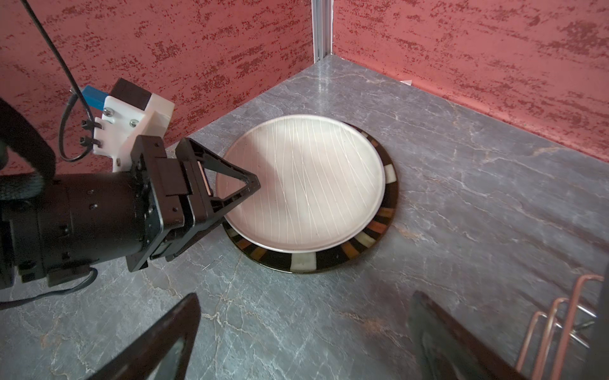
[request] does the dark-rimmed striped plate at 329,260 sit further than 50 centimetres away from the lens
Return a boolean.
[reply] False
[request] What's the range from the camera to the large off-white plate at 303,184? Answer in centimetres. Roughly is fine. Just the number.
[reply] 28
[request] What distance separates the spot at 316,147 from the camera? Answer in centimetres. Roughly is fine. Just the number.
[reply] 31
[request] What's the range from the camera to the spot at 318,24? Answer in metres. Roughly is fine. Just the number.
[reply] 0.50
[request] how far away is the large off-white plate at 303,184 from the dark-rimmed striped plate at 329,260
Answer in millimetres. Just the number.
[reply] 101
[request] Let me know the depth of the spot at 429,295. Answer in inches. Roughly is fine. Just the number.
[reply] 8
